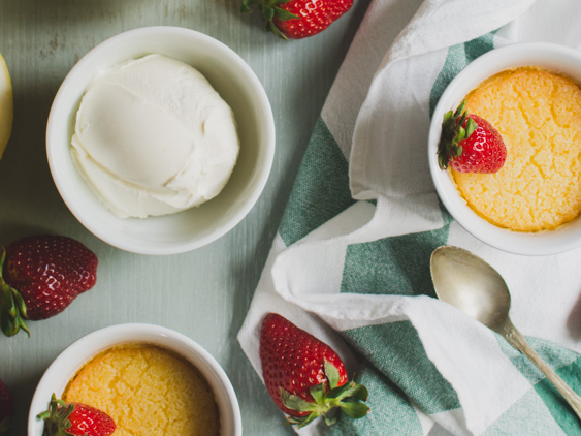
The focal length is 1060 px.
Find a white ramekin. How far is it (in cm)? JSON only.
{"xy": [232, 95], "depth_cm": 47.6}
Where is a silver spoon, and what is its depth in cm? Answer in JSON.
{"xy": [492, 312], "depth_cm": 49.0}
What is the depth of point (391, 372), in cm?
48.7
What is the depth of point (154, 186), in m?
0.458
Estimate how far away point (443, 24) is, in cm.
47.7
